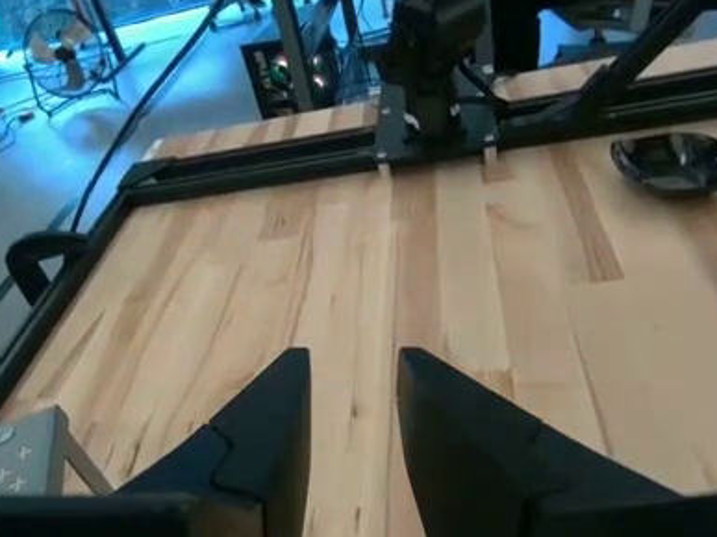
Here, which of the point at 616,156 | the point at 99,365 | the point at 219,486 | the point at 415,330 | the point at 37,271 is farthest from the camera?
the point at 37,271

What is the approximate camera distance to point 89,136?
3355 millimetres

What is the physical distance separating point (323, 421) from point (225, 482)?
0.35 metres

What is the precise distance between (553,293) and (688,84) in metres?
0.32

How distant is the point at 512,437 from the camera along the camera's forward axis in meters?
0.07

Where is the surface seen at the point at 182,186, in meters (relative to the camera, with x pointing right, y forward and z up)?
(-0.206, 0.686, 0.096)

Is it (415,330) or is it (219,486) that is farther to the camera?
(415,330)

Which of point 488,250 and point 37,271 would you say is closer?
point 488,250

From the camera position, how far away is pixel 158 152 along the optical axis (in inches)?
31.48

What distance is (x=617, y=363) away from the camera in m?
0.39

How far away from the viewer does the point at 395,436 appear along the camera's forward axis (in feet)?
1.23

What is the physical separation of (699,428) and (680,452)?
0.066 feet

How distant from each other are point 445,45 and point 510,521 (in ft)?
1.79

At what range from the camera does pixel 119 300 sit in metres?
0.55

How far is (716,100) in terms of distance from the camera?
1.924 ft

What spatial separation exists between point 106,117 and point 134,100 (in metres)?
0.22

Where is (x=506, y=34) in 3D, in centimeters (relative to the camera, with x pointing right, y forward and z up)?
(47.5, 200.2, 76.0)

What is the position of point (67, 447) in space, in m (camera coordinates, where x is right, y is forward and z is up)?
(-0.130, 0.256, -0.080)

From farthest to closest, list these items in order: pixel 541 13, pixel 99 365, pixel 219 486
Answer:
pixel 541 13 → pixel 99 365 → pixel 219 486

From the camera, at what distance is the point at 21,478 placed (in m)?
0.23

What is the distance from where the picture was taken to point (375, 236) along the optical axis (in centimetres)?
55.4

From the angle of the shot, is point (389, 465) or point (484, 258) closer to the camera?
point (389, 465)

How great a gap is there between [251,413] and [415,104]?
576mm
